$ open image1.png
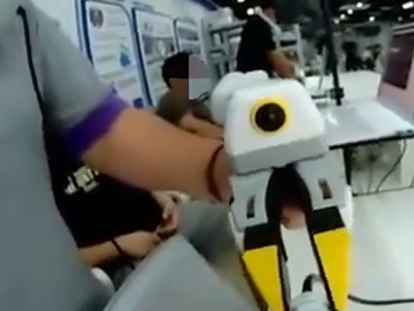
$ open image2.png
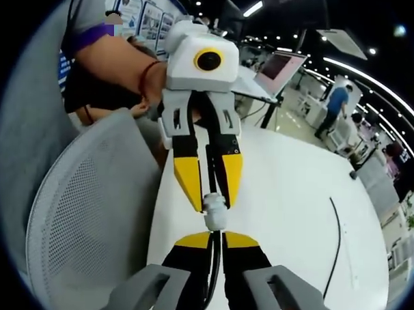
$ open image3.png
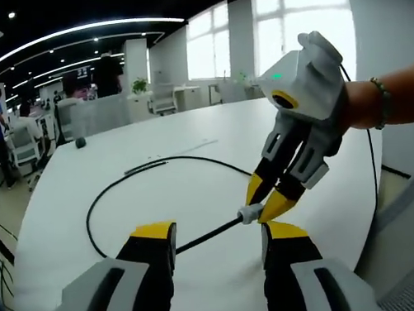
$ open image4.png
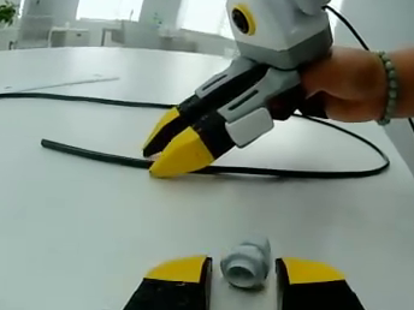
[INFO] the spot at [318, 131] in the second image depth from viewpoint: 277.9 centimeters
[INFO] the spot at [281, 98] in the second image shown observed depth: 61.9 centimeters
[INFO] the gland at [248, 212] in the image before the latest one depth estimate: 19.0 centimeters
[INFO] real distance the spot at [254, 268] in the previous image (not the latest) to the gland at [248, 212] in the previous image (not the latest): 10.7 centimeters
